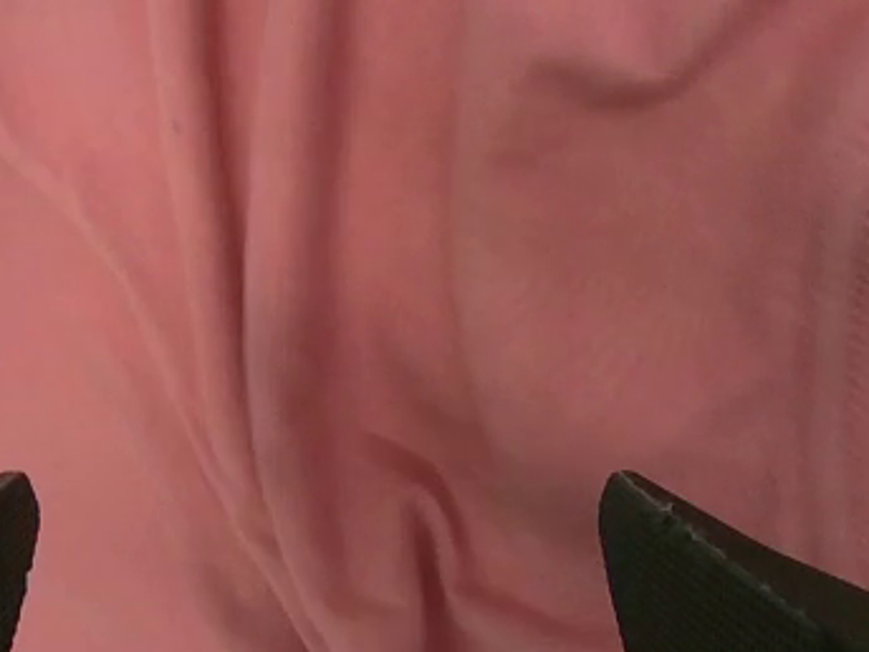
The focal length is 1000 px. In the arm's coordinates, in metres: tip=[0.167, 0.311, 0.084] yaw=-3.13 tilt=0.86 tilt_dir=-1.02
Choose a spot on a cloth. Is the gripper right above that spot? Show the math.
Cloth: at (438, 142)
Where the gripper would land: (489, 417)
Offset right in the picture ≈ -0.012 m
Offset up in the picture ≈ 0.056 m
Picture right, in the arm's axes = (cos(yaw), sin(yaw)) = (cos(-3.13), sin(-3.13)) = (-1.000, -0.012)
Picture up, in the arm's axes = (-sin(yaw), cos(yaw)) = (0.012, -1.000)
Move = offset right · picture right + offset up · picture up = -0.012 · (-1.000, -0.012) + 0.056 · (0.012, -1.000) = (0.013, -0.056) m
Target = tip + move = (0.167, 0.311) + (0.013, -0.056) = (0.180, 0.255) m
Distance to move = √(0.013² + (-0.056)²) = 0.057 m
Lined up (within 0.02 m)? 0.057 ≥ 0.02, so no
